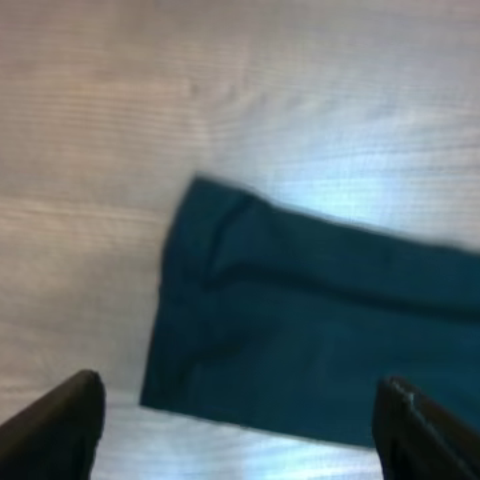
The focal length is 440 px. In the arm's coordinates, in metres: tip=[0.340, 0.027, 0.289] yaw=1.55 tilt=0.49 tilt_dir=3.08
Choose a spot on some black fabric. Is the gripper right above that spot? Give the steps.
Black fabric: pixel (312, 306)
Going straight down, the gripper lands at: (231, 289)
Gap right in the image ≈ 0.073 m
Gap up in the image ≈ -0.014 m
Image right, in the arm's axes = (cos(yaw), sin(yaw)) = (cos(1.55), sin(1.55)) = (0.021, 1.000)
Image up, in the arm's axes = (-sin(yaw), cos(yaw)) = (-1.000, 0.021)
Move = gap right × image right + gap up × image up = 0.073 × (0.021, 1.000) + (-0.014) × (-1.000, 0.021) = (0.016, 0.073) m
New position = tip + move = (0.340, 0.027) + (0.016, 0.073) = (0.356, 0.100) m
Length of the move = √(0.016² + 0.073²) = 0.075 m
Lined up (within 0.02 m)? 0.075 ≥ 0.02, so no
